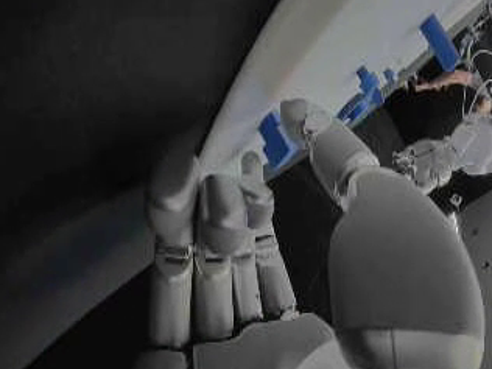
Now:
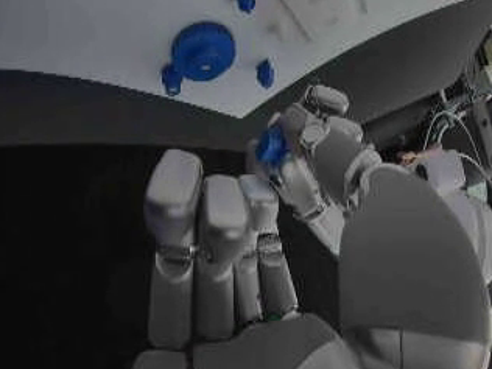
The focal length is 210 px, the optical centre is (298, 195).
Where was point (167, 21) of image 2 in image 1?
[346, 100]
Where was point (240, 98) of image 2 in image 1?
hidden
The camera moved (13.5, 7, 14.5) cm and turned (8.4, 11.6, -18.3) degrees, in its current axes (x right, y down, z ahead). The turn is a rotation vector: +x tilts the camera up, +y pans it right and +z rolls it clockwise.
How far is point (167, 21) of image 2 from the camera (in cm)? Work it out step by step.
In image 1: (346, 100)
Lens distortion: too large to triangulate
Depth ≈ 12.7 cm
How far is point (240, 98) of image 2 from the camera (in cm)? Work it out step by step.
In image 1: hidden, so can't triangulate
Depth ≈ 29.6 cm
